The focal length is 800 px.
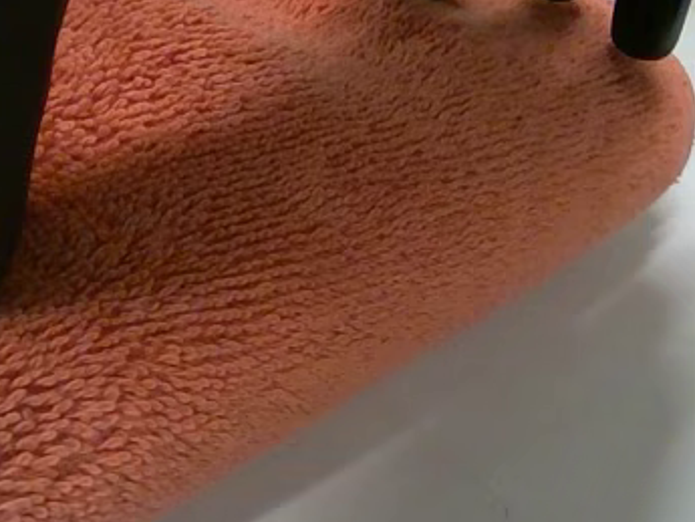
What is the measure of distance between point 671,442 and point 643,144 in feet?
0.205

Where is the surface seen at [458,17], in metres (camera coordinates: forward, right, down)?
(0.157, 0.022, -0.048)

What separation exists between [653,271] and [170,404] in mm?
141

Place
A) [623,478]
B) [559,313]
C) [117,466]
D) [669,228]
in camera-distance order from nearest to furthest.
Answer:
[117,466] → [623,478] → [559,313] → [669,228]

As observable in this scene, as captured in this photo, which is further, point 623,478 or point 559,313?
point 559,313

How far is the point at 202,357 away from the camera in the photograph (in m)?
0.116

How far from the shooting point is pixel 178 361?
11.5 centimetres

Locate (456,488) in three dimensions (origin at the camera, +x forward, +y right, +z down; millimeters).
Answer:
(134, 19, 39)

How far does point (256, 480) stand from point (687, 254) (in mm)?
141

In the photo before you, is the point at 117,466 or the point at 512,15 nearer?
the point at 117,466

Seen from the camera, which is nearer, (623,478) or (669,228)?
(623,478)

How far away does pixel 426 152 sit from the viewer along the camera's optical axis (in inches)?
5.70

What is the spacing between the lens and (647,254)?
8.22 inches

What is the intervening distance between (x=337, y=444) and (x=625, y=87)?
95mm

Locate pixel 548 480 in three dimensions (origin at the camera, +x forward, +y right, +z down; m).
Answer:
(0.139, 0.036, 0.039)

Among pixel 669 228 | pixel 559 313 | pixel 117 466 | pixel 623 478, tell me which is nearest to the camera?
pixel 117 466

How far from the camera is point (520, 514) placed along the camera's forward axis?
0.132 meters

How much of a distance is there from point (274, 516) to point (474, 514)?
3.3 centimetres

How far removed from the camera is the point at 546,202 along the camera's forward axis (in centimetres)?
15.2

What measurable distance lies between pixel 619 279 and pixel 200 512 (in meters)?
0.123

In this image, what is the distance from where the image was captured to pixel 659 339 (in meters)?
0.179

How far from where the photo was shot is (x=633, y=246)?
0.695 feet

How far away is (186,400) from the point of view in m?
0.113
